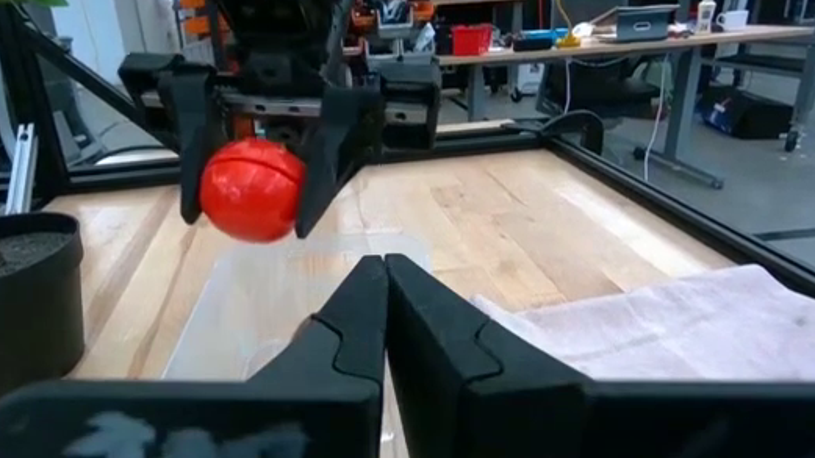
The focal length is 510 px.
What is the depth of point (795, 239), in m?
2.036
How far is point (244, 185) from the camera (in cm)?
23.9
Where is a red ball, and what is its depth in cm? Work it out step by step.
Location: (255, 172)
Edge pixels: (240, 238), (261, 140)
Size in the image = √((261 − 240)² + (238 − 140)²) = 100 px
Real size ≈ 4.9 cm
Distance from the camera = focal length × real size / size in the image = 510 × 4.9 / 100 = 25.0 cm
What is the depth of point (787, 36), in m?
2.485
